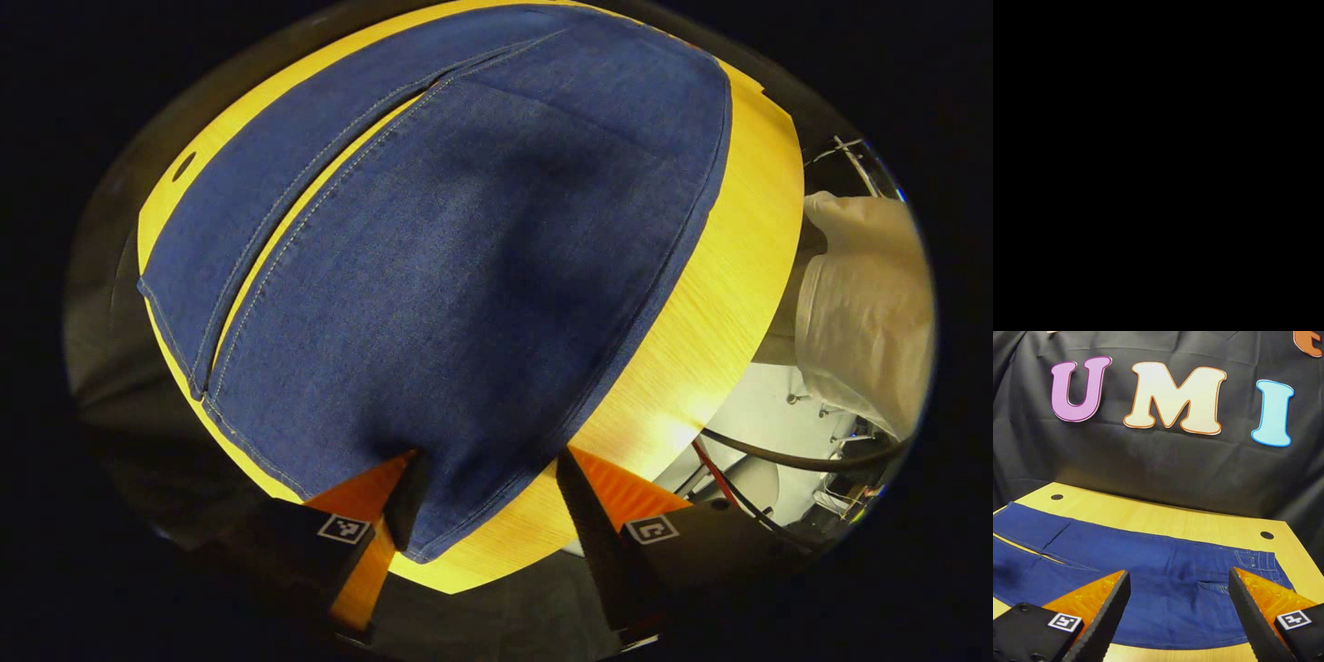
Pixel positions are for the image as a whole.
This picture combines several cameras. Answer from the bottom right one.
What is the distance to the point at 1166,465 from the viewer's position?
70.5 centimetres

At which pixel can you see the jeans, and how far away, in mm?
(1136, 572), 433 mm

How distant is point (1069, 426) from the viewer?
674 mm

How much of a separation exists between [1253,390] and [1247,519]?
564mm

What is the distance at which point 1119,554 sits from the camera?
492 millimetres

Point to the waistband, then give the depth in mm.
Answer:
(1259, 562), 466 mm

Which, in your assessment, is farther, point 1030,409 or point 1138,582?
point 1030,409

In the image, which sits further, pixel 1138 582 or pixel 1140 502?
pixel 1140 502

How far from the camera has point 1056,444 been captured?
0.722m

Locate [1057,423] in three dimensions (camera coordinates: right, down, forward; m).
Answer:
(-0.419, -0.321, 0.669)

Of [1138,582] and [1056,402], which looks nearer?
[1138,582]

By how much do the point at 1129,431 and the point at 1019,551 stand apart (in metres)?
0.568

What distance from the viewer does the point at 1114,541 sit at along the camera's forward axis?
536 mm

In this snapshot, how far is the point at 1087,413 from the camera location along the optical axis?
24.85 inches

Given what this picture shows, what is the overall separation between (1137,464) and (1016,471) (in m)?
0.654

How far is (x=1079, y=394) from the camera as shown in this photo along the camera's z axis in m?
0.595

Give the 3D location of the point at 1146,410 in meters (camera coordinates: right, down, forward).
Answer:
(-0.045, -0.329, 0.608)

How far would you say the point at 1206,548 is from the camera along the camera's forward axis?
1.764 ft

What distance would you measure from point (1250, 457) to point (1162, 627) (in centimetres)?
64.8
